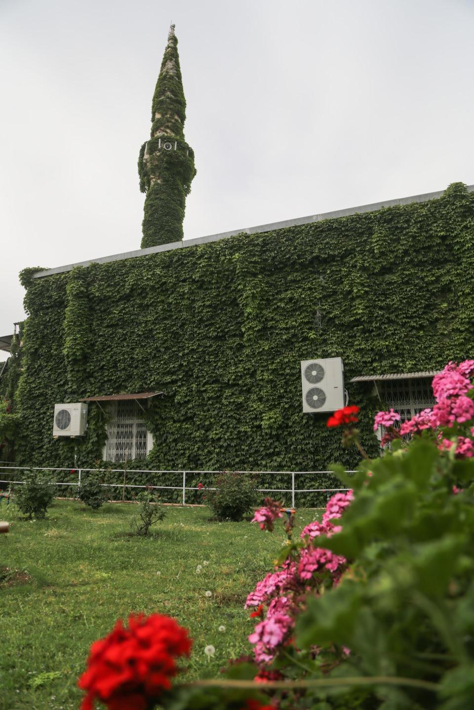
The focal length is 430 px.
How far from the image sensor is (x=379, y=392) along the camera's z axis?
963 centimetres

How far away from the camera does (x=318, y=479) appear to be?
380 inches

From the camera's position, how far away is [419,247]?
998cm

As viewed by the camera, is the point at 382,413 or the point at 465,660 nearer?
the point at 465,660

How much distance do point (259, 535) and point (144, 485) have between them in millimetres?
4959

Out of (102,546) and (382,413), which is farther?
(102,546)

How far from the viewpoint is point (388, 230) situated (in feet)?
33.9

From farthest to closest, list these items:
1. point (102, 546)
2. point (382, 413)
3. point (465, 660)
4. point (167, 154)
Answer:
point (167, 154), point (102, 546), point (382, 413), point (465, 660)

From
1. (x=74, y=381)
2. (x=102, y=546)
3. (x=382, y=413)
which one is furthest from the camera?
(x=74, y=381)

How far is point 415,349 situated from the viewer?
948 centimetres

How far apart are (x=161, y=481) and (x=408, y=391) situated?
6.30 m

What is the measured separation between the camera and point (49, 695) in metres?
2.35

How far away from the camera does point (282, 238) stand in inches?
443

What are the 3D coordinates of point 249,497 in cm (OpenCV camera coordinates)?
(24, 272, 823)

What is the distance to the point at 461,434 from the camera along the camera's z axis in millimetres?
1634

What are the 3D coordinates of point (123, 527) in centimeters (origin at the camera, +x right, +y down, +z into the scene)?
(-182, 278, 696)

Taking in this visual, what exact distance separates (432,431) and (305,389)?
7732 mm

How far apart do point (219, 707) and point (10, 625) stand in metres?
3.26

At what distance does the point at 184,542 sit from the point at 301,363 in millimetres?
5143

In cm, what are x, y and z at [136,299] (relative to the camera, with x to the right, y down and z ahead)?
(-290, -160, 1245)

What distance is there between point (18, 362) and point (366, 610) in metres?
16.1

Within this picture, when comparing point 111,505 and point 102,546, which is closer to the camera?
point 102,546

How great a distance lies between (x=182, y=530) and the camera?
274 inches
